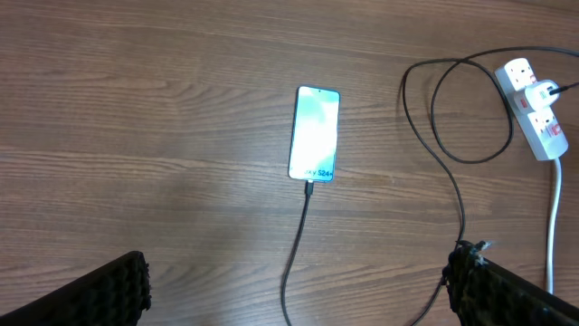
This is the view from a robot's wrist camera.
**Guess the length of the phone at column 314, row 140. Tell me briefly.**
It comes to about 15.6 centimetres.

